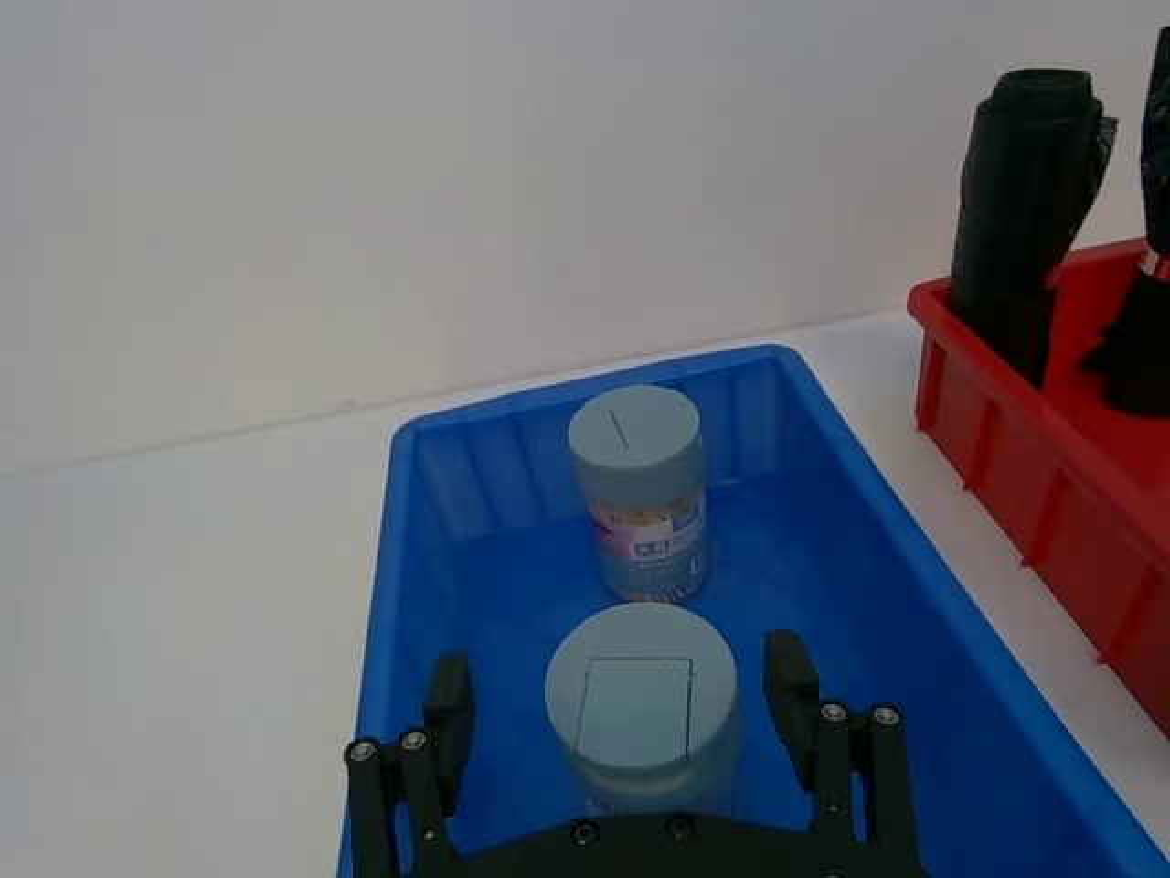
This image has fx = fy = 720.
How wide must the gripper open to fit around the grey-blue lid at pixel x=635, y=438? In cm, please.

approx. 4.5 cm

